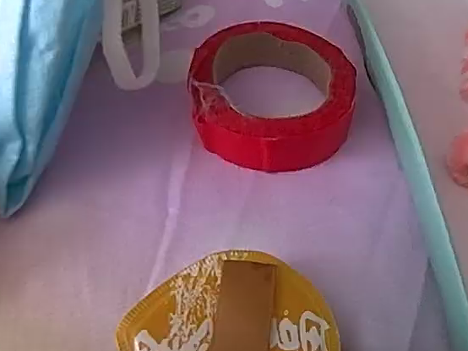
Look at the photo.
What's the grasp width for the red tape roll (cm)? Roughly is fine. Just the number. 5
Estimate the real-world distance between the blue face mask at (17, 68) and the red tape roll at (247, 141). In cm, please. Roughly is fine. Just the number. 7
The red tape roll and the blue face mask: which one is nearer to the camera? blue face mask
